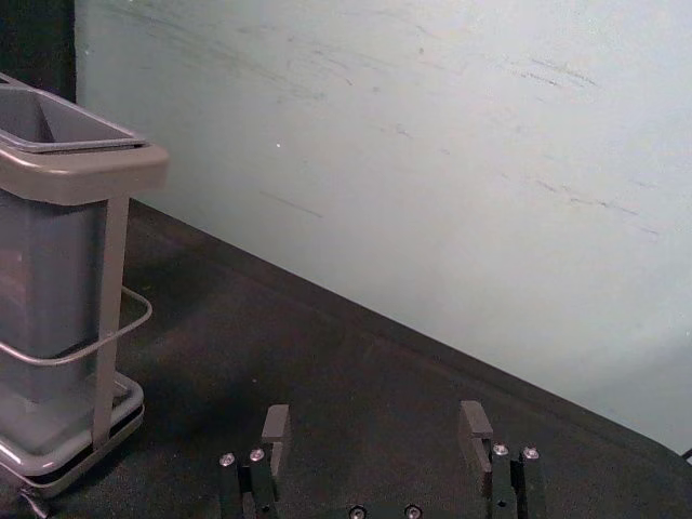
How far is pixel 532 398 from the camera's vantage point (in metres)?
0.385

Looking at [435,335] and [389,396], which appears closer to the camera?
[389,396]

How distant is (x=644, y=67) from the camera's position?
542 mm

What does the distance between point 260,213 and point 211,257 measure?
0.359 m

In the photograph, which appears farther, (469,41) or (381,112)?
(381,112)

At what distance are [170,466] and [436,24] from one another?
2.015ft

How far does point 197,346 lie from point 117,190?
0.633 feet

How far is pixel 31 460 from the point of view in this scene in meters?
0.192

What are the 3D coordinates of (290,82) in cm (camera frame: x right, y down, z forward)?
(-8.8, -28.6, 68.2)

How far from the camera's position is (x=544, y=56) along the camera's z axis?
568 mm

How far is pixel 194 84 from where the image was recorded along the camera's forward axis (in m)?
0.734

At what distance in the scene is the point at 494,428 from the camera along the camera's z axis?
33.8 cm

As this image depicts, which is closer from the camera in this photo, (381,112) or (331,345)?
(331,345)

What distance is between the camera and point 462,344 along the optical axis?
75.1 cm

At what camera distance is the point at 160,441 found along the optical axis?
244mm

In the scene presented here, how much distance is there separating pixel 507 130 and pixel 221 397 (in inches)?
21.05

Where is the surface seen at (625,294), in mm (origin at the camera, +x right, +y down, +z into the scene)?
(424, 51, 638)

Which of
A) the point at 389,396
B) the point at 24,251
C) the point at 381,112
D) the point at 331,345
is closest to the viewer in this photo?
the point at 24,251

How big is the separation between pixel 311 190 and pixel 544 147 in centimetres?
36.8

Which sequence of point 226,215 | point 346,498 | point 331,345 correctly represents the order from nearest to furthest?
point 346,498 → point 331,345 → point 226,215

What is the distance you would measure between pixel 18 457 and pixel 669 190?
0.731m

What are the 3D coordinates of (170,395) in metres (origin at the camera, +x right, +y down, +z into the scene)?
(-0.113, 0.087, 0.274)

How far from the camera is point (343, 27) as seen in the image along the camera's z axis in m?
0.630
